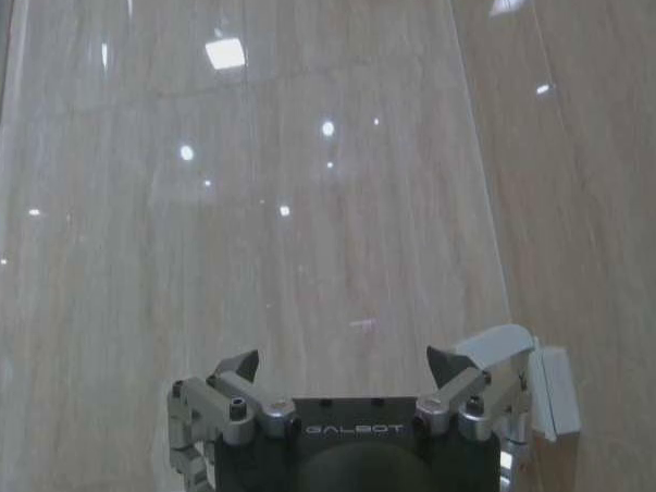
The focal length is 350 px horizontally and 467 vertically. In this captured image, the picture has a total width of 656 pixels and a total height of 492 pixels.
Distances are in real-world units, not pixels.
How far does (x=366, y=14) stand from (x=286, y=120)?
0.883 ft

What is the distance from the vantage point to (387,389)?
1.931 feet

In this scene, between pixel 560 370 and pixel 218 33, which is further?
pixel 218 33

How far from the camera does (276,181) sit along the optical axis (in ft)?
2.387

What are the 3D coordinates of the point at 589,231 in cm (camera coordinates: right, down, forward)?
(31.8, -1.4, 42.2)

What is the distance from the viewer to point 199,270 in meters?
0.698

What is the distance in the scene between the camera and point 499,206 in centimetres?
63.9

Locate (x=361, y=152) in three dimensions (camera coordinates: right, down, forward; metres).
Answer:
(0.067, -0.142, 0.717)

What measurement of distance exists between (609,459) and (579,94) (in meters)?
0.338

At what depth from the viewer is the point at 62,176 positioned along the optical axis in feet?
2.542

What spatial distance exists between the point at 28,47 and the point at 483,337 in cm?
111.6

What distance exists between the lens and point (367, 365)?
0.605 metres

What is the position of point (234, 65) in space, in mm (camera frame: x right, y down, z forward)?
(-218, -313, 813)

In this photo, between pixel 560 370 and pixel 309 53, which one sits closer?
pixel 560 370

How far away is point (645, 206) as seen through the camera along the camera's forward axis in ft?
1.113

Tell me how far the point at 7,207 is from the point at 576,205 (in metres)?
1.071

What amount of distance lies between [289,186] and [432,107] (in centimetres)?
31.8

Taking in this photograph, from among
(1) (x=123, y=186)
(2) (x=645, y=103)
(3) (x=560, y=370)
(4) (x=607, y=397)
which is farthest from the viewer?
(1) (x=123, y=186)

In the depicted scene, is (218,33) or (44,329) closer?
(44,329)

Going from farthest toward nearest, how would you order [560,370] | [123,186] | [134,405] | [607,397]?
[123,186], [134,405], [560,370], [607,397]

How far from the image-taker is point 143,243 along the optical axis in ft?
2.381

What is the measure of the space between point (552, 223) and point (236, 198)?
563 mm

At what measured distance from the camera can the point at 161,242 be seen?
0.722 meters
